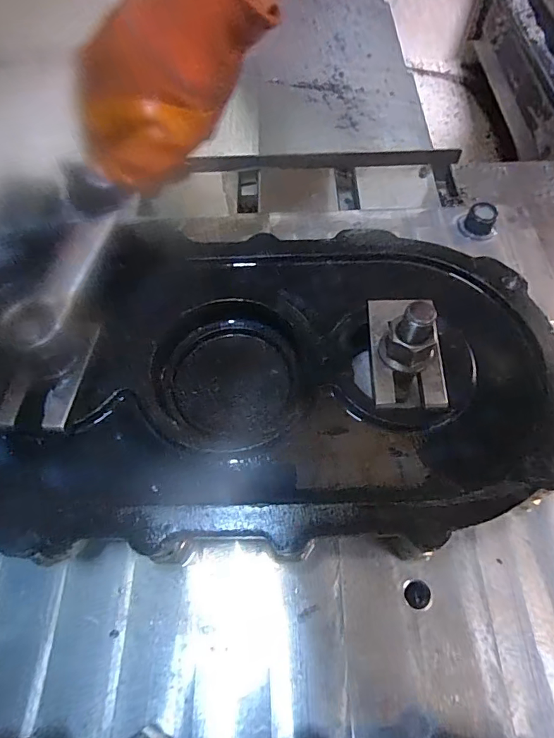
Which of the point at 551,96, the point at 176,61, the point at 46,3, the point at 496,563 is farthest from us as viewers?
the point at 46,3

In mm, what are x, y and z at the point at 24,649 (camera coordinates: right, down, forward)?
(-135, 151, 242)

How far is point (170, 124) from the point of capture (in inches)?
9.62

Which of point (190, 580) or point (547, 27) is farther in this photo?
point (547, 27)

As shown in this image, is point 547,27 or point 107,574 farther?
point 547,27

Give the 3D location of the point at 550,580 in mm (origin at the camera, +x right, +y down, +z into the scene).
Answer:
(153, 118, 251)

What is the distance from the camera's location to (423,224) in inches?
15.56

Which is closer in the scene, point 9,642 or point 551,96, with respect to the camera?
point 9,642

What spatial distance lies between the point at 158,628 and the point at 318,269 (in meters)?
0.243

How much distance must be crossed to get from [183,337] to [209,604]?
0.524 ft

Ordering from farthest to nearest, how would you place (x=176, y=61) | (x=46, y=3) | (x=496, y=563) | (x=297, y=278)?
(x=46, y=3)
(x=297, y=278)
(x=496, y=563)
(x=176, y=61)

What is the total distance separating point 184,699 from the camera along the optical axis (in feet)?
0.754

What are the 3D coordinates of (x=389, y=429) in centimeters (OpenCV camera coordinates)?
(6.4, 3.5, 25.8)

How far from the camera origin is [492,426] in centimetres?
25.8

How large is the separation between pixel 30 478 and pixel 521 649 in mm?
278

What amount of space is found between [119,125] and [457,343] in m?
0.235

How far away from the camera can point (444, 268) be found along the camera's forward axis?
1.013 feet

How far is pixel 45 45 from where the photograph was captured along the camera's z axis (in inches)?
49.55

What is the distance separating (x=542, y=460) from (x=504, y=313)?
0.099 meters

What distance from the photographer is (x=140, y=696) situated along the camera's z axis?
0.231 m

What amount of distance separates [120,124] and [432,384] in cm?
22.0

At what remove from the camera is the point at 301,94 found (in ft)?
2.344

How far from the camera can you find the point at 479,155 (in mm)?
1147
